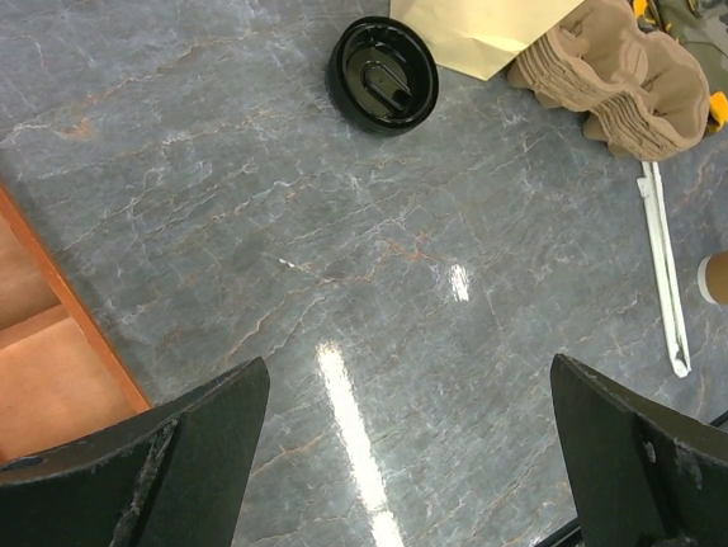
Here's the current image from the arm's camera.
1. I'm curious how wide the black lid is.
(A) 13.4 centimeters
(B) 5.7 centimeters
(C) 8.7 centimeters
(C) 8.7 centimeters
